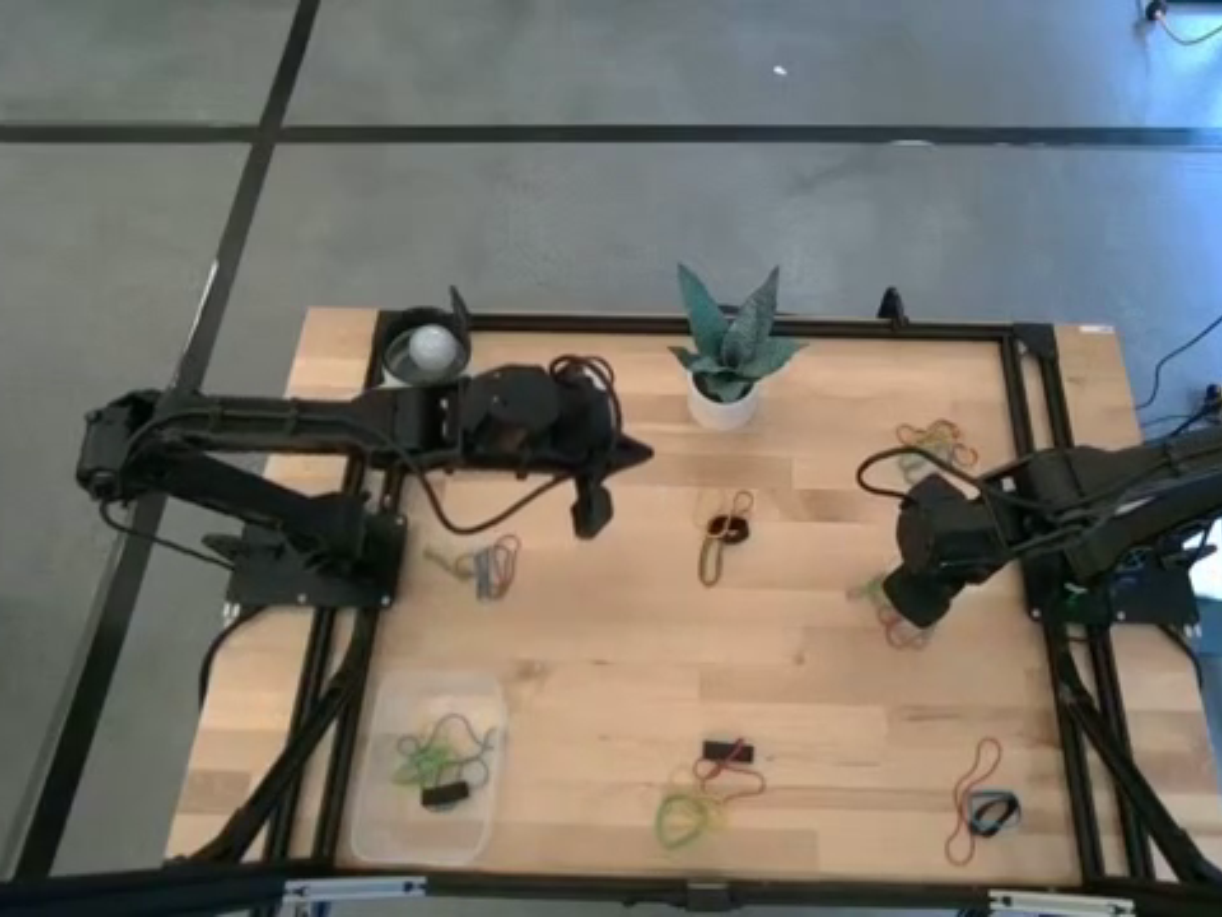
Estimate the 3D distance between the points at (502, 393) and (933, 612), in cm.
46.4
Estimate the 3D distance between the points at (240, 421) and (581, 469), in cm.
29.9
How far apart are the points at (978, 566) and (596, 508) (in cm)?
37.7
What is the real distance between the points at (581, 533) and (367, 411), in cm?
22.4
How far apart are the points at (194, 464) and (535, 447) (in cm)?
32.1
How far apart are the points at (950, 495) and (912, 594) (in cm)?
11.1
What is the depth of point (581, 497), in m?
0.78
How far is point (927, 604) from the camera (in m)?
0.81
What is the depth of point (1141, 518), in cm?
86.4
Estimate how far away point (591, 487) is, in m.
0.77
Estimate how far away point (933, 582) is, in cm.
81.6
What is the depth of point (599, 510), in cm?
76.2
